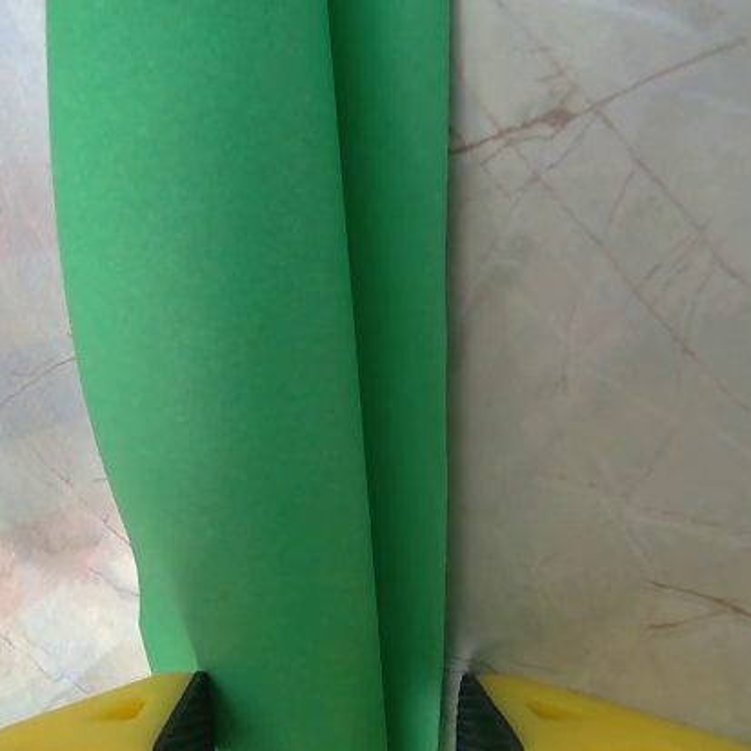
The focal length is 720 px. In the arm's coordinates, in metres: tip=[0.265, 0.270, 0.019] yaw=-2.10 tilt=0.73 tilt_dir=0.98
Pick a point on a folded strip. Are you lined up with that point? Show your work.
Folded strip: at (244, 364)
Spot straight below the gripper: (337, 708)
Offset right in the image ≈ 0.000 m
Offset up in the image ≈ 0.050 m
Image right, in the arm's axes = (cos(yaw), sin(yaw)) = (cos(-2.10), sin(-2.10)) = (-0.505, -0.863)
Image up, in the arm's axes = (-sin(yaw), cos(yaw)) = (0.863, -0.505)
Move = offset right × image right + offset up × image up = 0.000 × (-0.505, -0.863) + 0.050 × (0.863, -0.505) = (0.043, -0.025) m
Goal = tip + move = (0.265, 0.270) + (0.043, -0.025) = (0.308, 0.245) m
Distance to move = √(0.043² + (-0.025)²) = 0.050 m
Lined up (within 0.02 m)? 0.050 ≥ 0.02, so no
